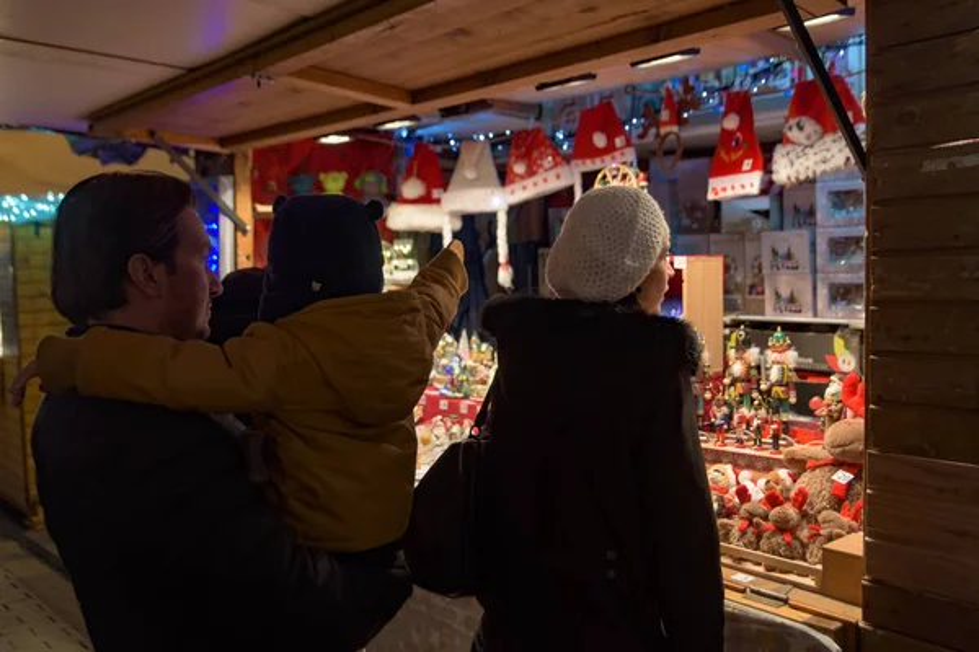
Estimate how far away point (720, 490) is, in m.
2.945
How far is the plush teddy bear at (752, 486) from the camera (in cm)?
288.7
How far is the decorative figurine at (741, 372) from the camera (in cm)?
343.4
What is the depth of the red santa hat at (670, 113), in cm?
432.8
